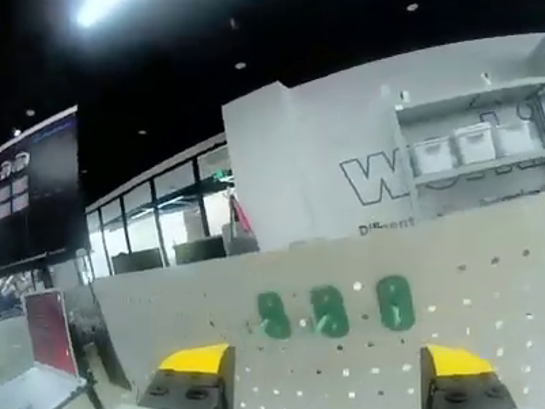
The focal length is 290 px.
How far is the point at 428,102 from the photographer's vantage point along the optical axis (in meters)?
1.79

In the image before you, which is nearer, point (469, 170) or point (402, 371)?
point (402, 371)

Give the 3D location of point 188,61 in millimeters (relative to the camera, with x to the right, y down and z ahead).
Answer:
(-810, -1279, 2312)

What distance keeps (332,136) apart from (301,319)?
2686 mm

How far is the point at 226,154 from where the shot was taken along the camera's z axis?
3.97m

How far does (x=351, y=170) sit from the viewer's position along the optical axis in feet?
8.73

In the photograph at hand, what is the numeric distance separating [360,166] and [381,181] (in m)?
0.24

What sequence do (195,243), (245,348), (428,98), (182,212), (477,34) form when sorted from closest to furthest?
(245,348)
(428,98)
(477,34)
(195,243)
(182,212)

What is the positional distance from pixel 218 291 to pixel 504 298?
0.795 ft

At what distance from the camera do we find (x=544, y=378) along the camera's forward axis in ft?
0.40

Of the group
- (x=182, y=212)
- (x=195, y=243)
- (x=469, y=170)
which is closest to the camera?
(x=469, y=170)

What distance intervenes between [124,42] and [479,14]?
306.2 cm

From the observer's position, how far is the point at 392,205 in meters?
2.49

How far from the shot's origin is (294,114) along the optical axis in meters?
2.89

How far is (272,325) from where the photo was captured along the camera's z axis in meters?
0.23

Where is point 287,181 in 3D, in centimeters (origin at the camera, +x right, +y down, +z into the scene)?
(14.4, -22.5, 280.1)

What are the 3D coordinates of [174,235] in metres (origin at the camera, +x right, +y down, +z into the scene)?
(-1.612, 0.491, 4.505)

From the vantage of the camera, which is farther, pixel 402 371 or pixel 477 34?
pixel 477 34

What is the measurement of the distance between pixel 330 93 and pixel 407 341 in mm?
2875

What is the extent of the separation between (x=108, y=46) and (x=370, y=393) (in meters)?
2.60

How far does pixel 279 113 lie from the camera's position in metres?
2.83

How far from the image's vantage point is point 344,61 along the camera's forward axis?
8.530 ft

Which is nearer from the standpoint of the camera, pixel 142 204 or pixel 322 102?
pixel 322 102
